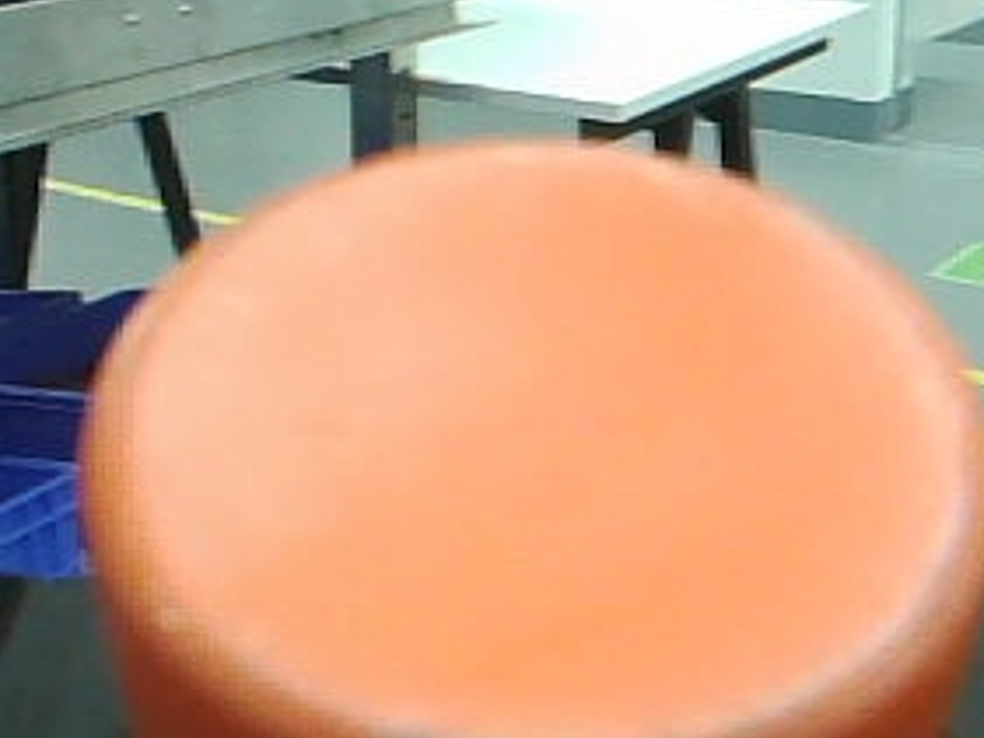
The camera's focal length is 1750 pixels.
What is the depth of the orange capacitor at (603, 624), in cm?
7.7
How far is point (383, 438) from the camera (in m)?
0.08
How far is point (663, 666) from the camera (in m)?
0.07
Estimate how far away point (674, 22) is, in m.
2.56
